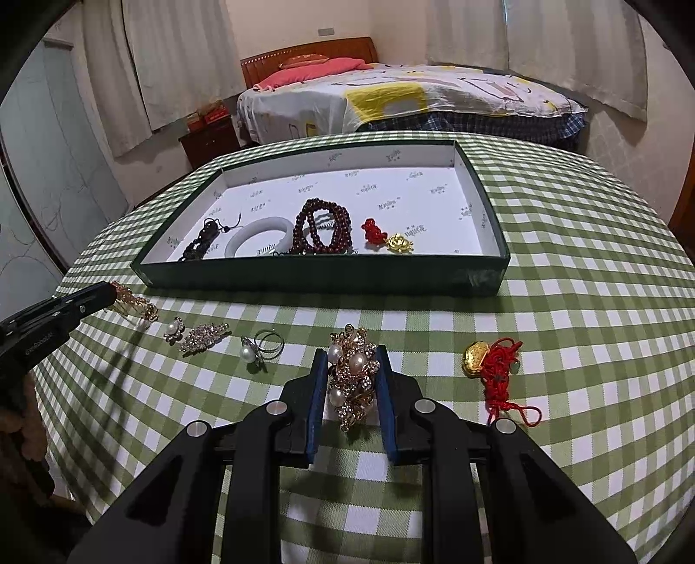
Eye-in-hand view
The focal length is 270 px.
Prompt: Give me the range from the camera to the surface at x=221, y=134. Answer in a sentence.
Response: Looking through the camera, the surface at x=221, y=134 is about 66.4 inches away.

Prompt: How far back from the lens is the surface at x=421, y=316? Answer in a sentence.
Response: As far as I can tell, the surface at x=421, y=316 is 6.3 inches from the camera.

Prompt: I want to know how far the surface at x=251, y=267 is from the camera. Answer in a sentence.
Response: The image puts the surface at x=251, y=267 at a depth of 6.8 inches.

Prompt: Check which of the surface at x=487, y=81 and the surface at x=285, y=290 is farther from the camera. Answer in a sentence.
Response: For the surface at x=487, y=81 versus the surface at x=285, y=290, the deeper object is the surface at x=487, y=81.

Prompt: How far away does the surface at x=461, y=317 sit from the point where this was shot? Answer in a sentence.
Response: From where the picture was taken, the surface at x=461, y=317 is about 6.0 inches away.

